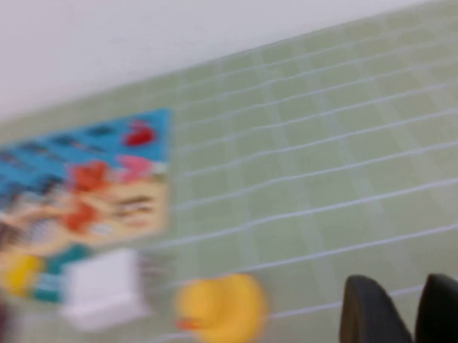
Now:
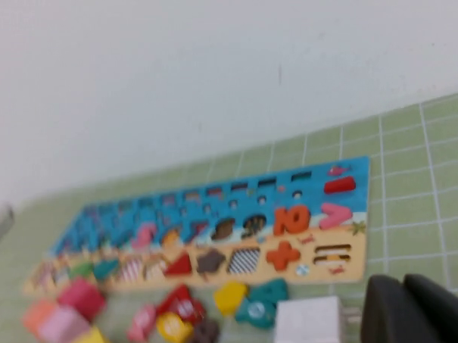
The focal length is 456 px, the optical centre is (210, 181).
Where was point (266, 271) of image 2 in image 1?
[65, 238]
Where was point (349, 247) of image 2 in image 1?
[151, 198]
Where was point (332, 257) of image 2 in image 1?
[135, 211]
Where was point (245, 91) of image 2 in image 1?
[33, 43]
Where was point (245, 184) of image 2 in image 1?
[39, 144]
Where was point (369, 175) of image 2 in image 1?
[170, 126]
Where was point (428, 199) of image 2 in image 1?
[225, 143]
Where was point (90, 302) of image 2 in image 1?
out of view
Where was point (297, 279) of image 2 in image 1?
[99, 241]
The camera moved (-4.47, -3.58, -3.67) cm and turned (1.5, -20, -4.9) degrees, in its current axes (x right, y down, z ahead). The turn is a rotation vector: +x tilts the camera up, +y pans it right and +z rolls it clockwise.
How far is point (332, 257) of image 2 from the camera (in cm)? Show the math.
Match in image 1: (135, 211)
Lens distortion: small
Corrected for the turn = (135, 211) rotated by (-1.5, 20, 4.9) degrees = (293, 224)
Parallax in x = 293 − 332 = -39 px
Pixels from centre = 293 − 210 = 83 px
Depth = (focal length × move right − pixels from centre × move ahead) / parallax = (456 × (-4.47) − 83 × (-3.67)) / (-39) = (-2038.32 − (-304.61)) / (-39) = -1733.71 / (-39) = 44.5 cm
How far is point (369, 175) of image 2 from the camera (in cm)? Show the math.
Match in image 1: (170, 126)
Lens distortion: small
Corrected for the turn = (170, 126) rotated by (-1.5, 20, 4.9) degrees = (336, 140)
Parallax in y = 140 − 175 = -35 px
Pixels from centre = 140 − 181 = -41 px
Depth = (focal length × move down − pixels from centre × move ahead) / parallax = (456 × (-3.58) − (-41) × (-3.67)) / (-35) = (-1632.48 − 150.47) / (-35) = -1782.95 / (-35) = 50.9 cm
